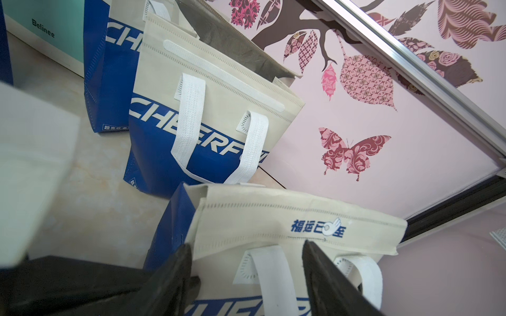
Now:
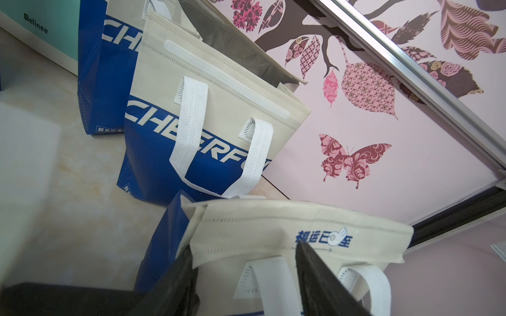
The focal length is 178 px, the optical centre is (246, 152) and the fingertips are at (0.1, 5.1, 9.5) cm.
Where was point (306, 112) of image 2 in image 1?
[300, 104]
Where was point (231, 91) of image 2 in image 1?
[228, 86]
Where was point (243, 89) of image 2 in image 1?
[239, 84]
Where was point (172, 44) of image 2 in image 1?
[171, 43]
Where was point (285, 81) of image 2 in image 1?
[281, 75]
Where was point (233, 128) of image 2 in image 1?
[230, 121]
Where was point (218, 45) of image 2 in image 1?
[215, 43]
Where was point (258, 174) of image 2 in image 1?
[254, 164]
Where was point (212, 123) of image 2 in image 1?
[210, 117]
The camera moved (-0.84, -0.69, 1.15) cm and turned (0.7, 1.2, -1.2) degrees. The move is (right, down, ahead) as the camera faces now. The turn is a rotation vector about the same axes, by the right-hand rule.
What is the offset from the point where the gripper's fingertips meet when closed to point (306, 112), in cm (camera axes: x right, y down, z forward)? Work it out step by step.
In image 1: (300, 104)
Lens distortion: small
Corrected for the turn = (300, 104) rotated by (-0.7, -1.2, 1.2) degrees = (297, 108)
Disparity in x = 297 − 306 = -9 px, too small to triangulate
Depth by eye ≈ 22.2 cm
Right of the camera ≈ 7.5 cm
Down from the camera ≈ -4.7 cm
From the fingertips = (right, down, depth) − fingertips = (7.5, -4.7, 22.2) − (0.1, 5.1, 9.5) = (7.4, -9.8, 12.7) cm
Would closing now pinch that exact spot? no
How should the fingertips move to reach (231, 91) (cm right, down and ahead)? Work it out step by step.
In image 1: (228, 86)
Lens distortion: small
Corrected for the turn = (228, 86) rotated by (-0.7, -1.2, 1.2) degrees = (226, 88)
Disparity in x = 226 − 231 = -5 px, too small to triangulate
Depth by eye ≈ 21.4 cm
Right of the camera ≈ -1.8 cm
Down from the camera ≈ -6.8 cm
From the fingertips = (right, down, depth) − fingertips = (-1.8, -6.8, 21.4) − (0.1, 5.1, 9.5) = (-1.9, -11.9, 11.9) cm
Would closing now pinch that exact spot? no
